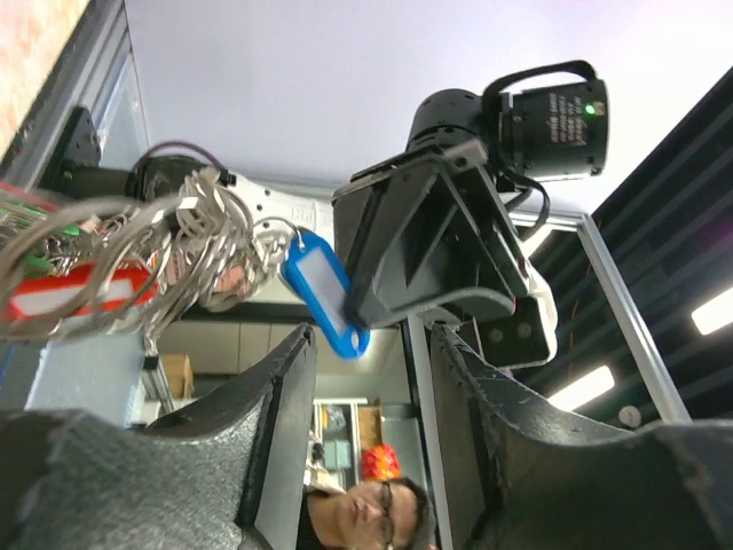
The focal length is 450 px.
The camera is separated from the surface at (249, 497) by 6.7 cm.
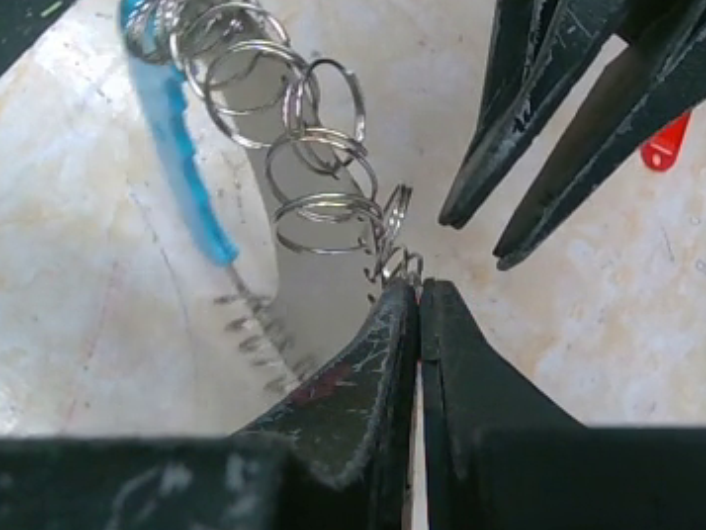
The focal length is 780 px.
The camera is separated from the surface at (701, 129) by 39.5 cm.
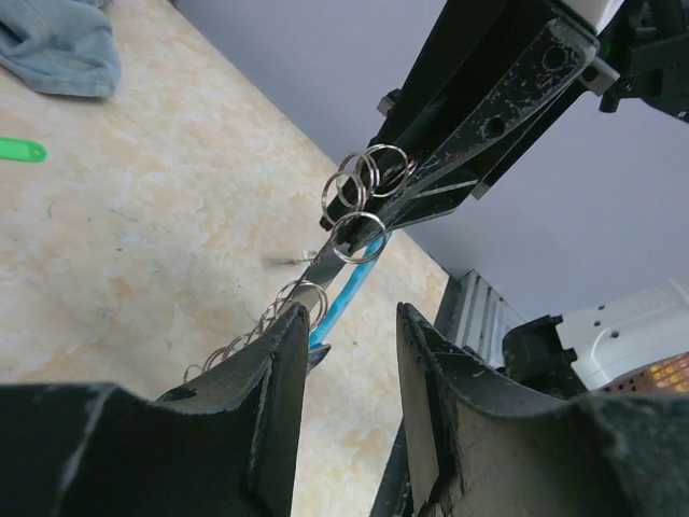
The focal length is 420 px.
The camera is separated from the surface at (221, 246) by 42.5 cm.
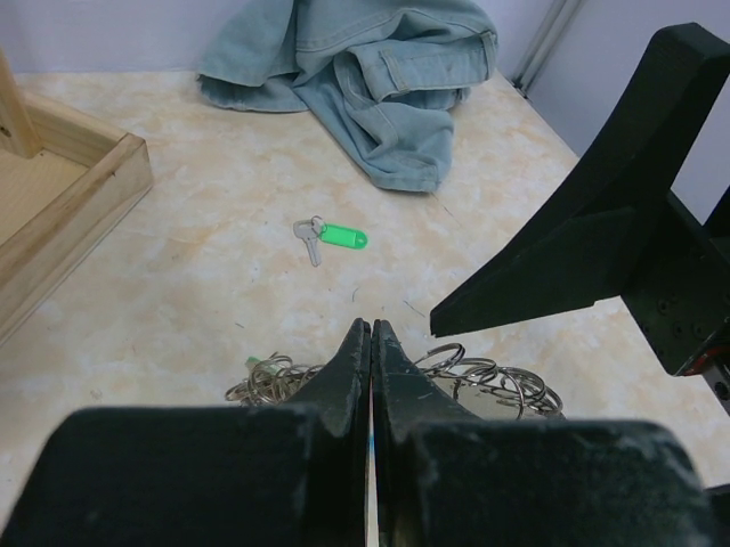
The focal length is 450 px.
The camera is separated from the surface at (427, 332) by 39.4 cm.
